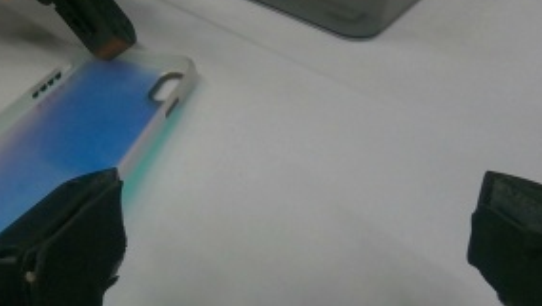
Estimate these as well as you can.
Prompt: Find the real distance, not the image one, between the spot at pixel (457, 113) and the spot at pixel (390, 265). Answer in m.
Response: Approx. 0.107 meters.

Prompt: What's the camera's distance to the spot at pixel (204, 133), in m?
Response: Approx. 0.209 meters.

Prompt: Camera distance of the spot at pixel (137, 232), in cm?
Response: Approx. 16.8 centimeters.

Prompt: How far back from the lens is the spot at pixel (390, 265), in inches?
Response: Approx. 6.4 inches.

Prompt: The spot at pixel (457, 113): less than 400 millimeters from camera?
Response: Yes.

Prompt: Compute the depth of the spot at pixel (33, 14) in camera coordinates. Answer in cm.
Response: Approx. 28.5 centimeters.

